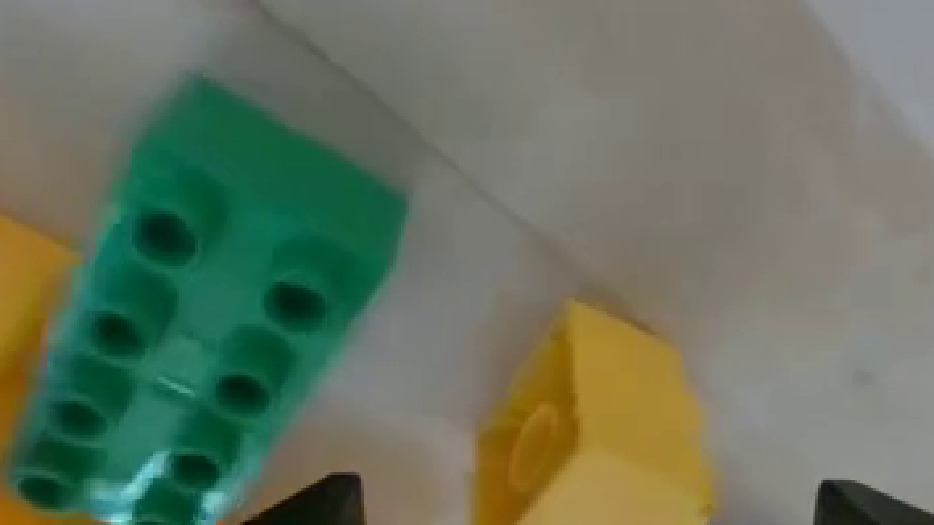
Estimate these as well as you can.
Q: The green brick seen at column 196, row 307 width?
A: I'd estimate 0.031 m.
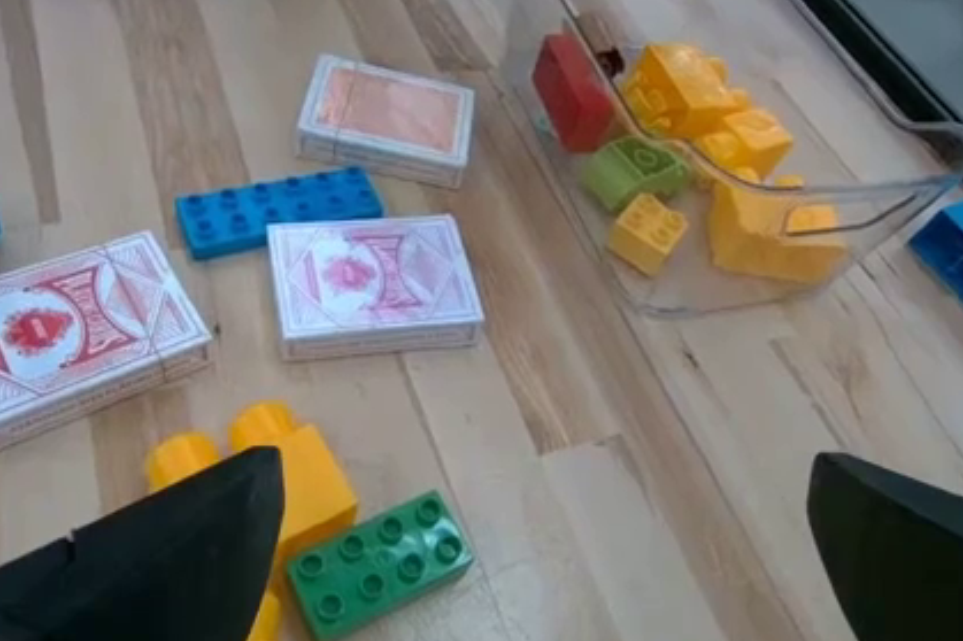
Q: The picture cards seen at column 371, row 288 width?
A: I'd estimate 0.092 m.
